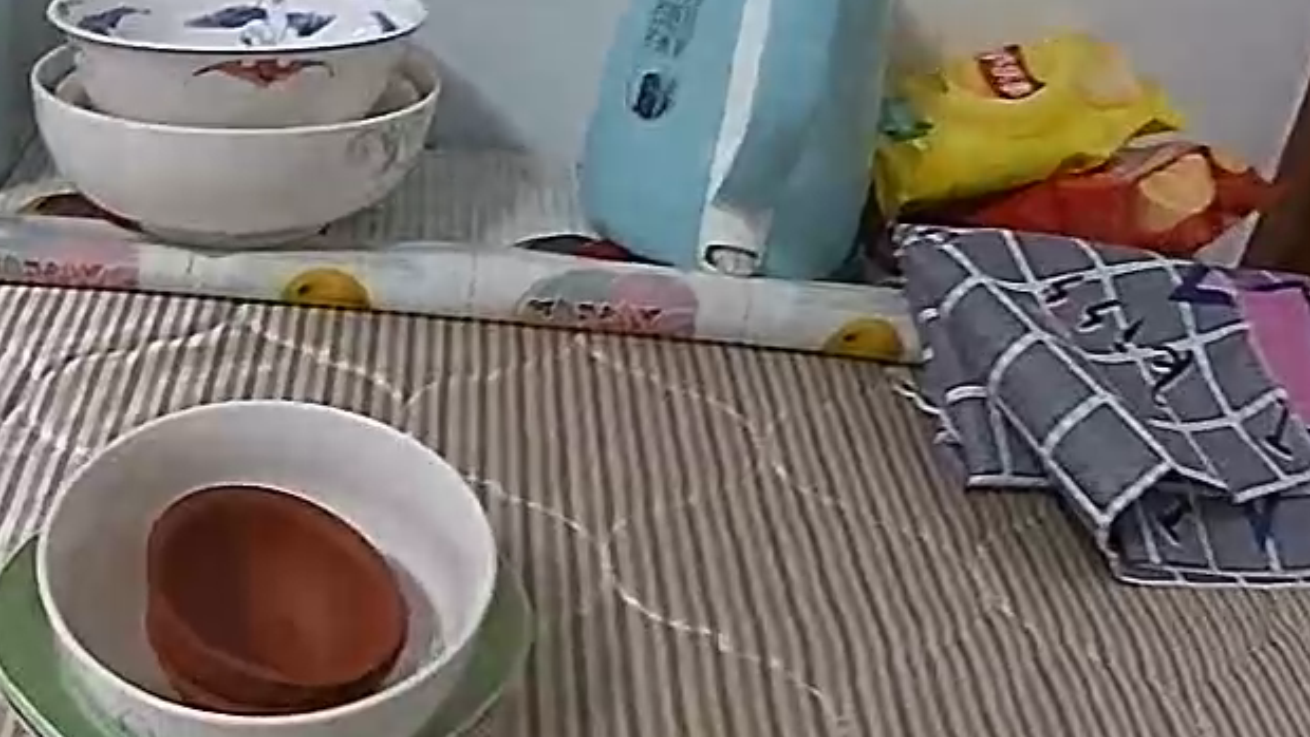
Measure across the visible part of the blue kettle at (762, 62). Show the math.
Real size ≈ 12.7 cm
Opposite edges: (614, 38), (879, 82)
Apparent size = √((879 - 614)² + (82 - 38)²) = 269 px
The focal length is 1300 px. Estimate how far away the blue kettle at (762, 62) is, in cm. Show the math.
Distance = focal length · real size / apparent size = 1300 · 12.7 / 269 = 61.4 cm
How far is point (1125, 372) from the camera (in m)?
0.546
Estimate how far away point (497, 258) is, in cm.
56.4
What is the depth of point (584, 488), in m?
0.493
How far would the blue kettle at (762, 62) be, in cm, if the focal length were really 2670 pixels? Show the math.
Distance = focal length · real size / apparent size = 2670 · 12.7 / 269 = 126.1 cm
